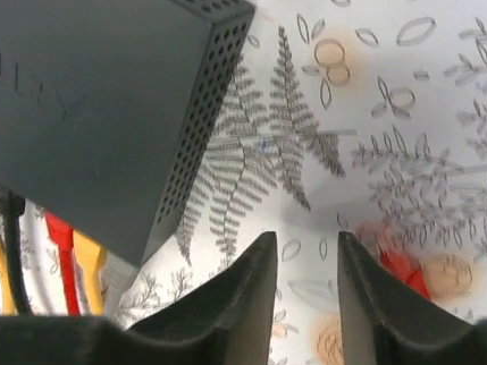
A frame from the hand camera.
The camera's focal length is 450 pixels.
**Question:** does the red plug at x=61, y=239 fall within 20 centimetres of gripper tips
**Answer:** Yes.

